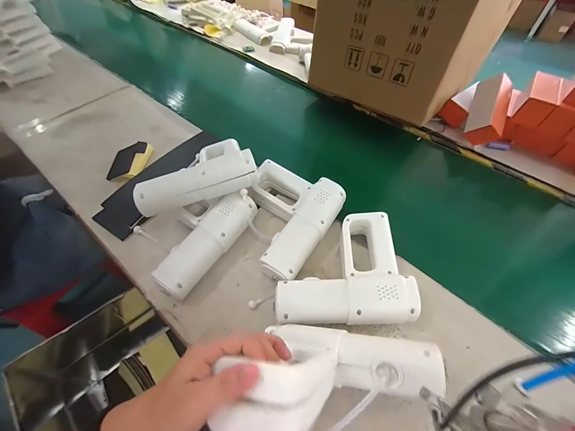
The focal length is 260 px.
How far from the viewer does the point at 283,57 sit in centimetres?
100.7

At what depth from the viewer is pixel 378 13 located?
59.5cm

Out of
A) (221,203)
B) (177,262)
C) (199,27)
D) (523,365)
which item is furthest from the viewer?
(199,27)

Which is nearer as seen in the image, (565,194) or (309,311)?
(309,311)

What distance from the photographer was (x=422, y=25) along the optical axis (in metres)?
0.55

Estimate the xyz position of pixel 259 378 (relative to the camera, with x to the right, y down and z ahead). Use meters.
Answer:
(-0.023, 0.137, 0.218)

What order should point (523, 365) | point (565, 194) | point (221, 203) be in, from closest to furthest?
point (523, 365) < point (221, 203) < point (565, 194)

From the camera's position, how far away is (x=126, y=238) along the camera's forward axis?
502mm

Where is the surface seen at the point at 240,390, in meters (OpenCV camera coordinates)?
(-0.039, 0.145, 0.216)

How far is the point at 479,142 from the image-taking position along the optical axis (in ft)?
2.25

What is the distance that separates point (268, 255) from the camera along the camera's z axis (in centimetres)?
42.9

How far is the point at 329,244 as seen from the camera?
0.49 metres

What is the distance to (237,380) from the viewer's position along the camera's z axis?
8.43 inches

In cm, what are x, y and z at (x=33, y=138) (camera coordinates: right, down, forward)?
(-68.9, -20.9, 70.6)

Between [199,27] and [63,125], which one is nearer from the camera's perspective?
[63,125]

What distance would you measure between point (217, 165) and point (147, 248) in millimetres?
226

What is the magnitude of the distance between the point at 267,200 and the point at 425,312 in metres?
0.34

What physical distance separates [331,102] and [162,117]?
0.54 m

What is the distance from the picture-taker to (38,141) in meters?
0.70

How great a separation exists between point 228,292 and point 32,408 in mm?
852

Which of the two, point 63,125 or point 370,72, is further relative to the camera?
point 63,125

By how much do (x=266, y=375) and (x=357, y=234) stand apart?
0.33 m

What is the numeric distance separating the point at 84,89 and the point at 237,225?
3.390 feet
